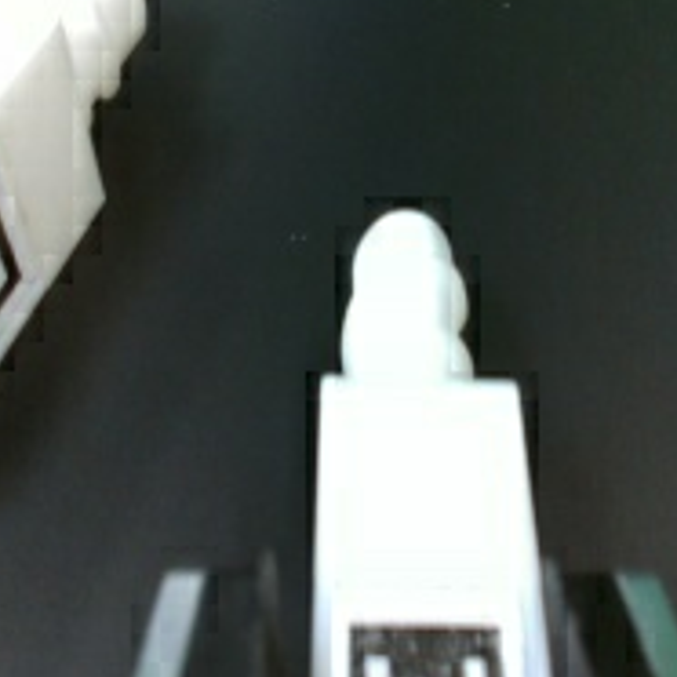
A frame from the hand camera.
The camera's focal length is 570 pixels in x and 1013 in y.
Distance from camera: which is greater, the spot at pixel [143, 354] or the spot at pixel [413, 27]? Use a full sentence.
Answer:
Comparing how far the spot at pixel [143, 354] and the spot at pixel [413, 27] are from the camera, the farther is the spot at pixel [413, 27].
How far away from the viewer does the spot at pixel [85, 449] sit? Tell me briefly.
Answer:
The spot at pixel [85, 449] sits 11.7 centimetres from the camera.
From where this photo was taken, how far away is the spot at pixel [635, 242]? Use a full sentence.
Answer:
The camera sees the spot at pixel [635, 242] at a depth of 13.7 centimetres.
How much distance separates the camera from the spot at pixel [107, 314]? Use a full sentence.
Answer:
By my estimate, the spot at pixel [107, 314] is 12.8 centimetres from the camera.
